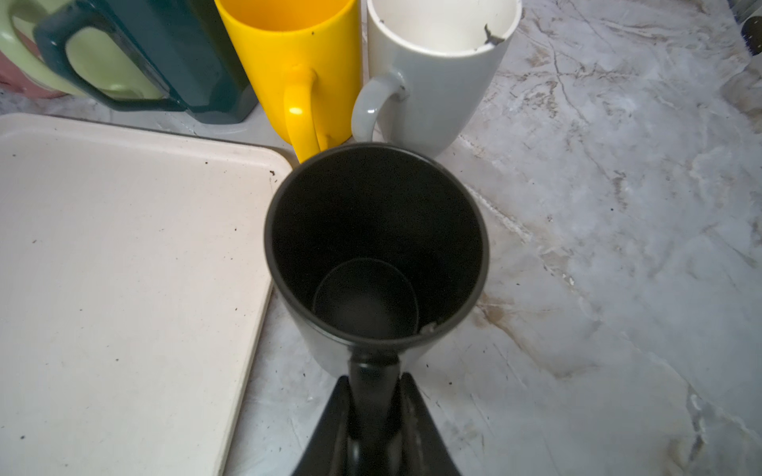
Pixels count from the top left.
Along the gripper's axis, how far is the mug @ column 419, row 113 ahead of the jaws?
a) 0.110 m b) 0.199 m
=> a)
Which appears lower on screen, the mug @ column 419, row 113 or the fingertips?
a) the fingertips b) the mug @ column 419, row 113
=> a)
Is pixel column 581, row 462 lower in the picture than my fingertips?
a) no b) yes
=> b)
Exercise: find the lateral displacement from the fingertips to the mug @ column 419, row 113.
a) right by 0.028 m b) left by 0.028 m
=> a)
